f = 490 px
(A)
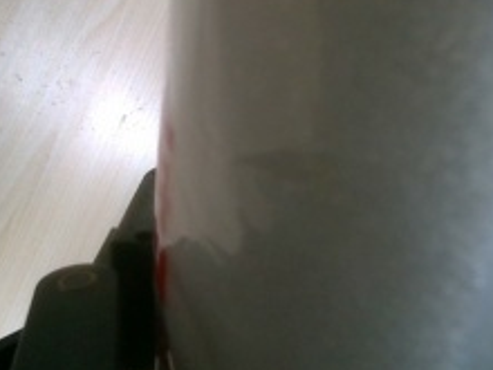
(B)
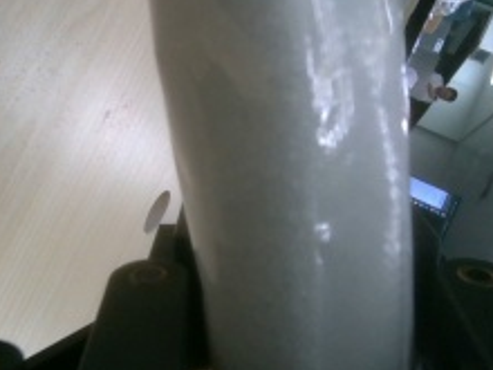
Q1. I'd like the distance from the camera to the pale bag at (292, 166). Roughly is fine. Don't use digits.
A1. six centimetres

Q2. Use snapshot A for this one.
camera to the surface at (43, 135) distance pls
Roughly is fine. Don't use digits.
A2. twenty-six centimetres

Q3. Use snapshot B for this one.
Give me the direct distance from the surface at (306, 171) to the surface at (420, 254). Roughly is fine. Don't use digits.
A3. three centimetres

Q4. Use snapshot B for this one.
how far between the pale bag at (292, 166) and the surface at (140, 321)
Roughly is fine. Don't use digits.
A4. three centimetres

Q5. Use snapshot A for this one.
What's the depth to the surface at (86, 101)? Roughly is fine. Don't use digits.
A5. twenty-eight centimetres

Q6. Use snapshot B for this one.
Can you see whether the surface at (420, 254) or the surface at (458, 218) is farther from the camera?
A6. the surface at (458, 218)

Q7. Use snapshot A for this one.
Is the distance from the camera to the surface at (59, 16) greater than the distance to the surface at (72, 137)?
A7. no

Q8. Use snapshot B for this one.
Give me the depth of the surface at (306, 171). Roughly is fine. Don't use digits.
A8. six centimetres

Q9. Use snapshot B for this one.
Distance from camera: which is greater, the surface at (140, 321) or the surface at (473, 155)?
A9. the surface at (473, 155)

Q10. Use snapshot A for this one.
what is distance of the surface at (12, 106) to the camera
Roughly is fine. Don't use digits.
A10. twenty-two centimetres

